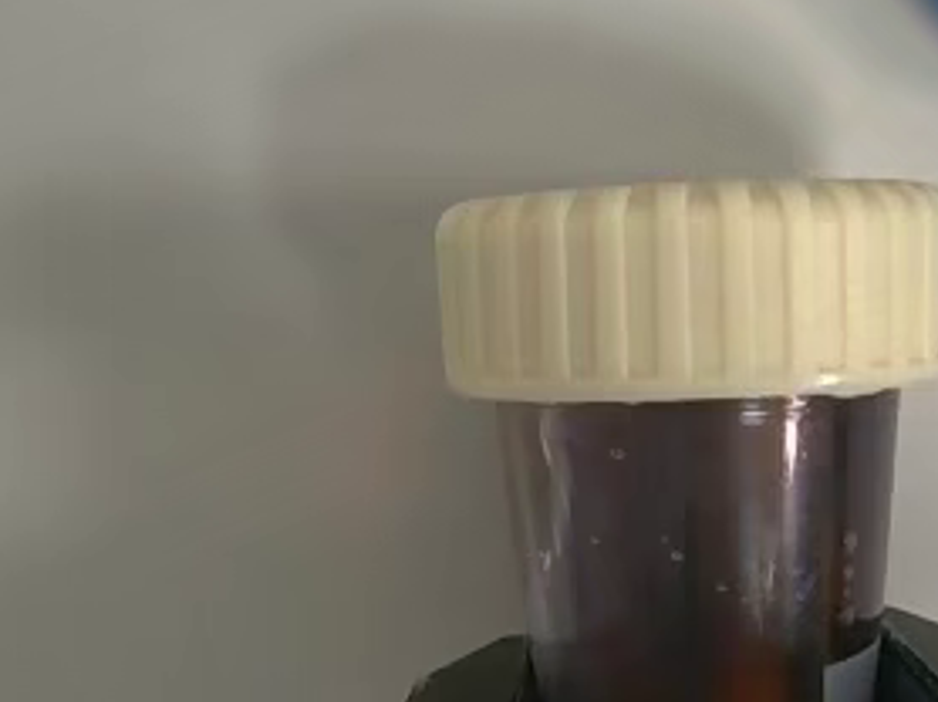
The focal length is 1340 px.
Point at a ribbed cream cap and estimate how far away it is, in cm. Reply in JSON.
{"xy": [679, 291], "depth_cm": 7.5}
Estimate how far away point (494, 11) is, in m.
0.10
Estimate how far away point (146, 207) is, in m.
0.10
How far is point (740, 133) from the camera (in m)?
0.10
